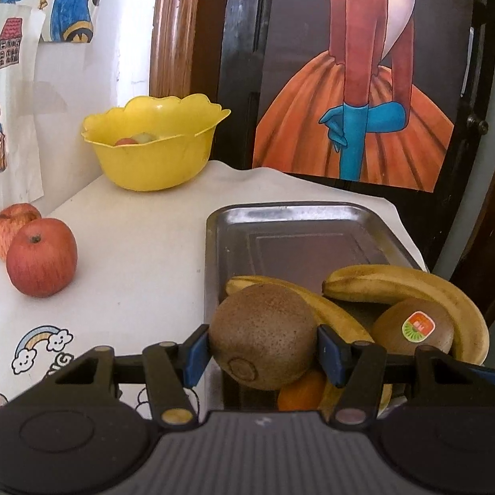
Operator: Determine whether the brown kiwi at (263, 330) is wider than 2 centimetres.
Robot: Yep
Operator: Estimate how far from the lens the brown kiwi at (263, 330) is.
Robot: 12.3 centimetres
Operator: which of the metal tray at (296, 242) and the yellow bowl at (181, 125) does the camera see from farther away
Robot: The yellow bowl
Operator: If you stretched a string from the brown kiwi at (263, 330) straight to the orange dress at (292, 143), how long would it be?
Robot: 69.2 centimetres
